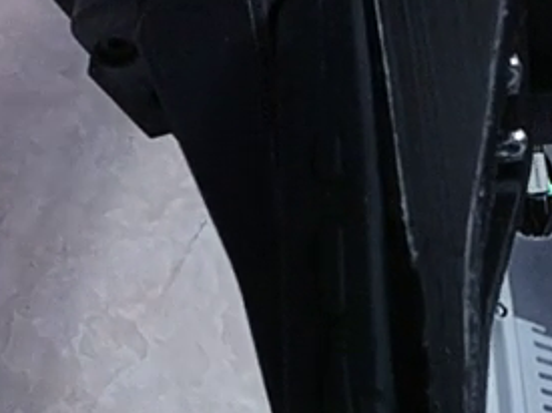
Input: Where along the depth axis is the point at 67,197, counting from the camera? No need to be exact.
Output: 14 in, roughly.
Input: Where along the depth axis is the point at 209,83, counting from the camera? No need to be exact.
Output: 4 in, roughly.
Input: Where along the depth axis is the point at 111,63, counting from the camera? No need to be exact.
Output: 5 in, roughly.
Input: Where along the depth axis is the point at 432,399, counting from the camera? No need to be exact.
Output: 3 in, roughly.
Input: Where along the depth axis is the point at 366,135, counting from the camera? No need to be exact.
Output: 3 in, roughly.
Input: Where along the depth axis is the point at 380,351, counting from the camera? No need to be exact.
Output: 3 in, roughly.
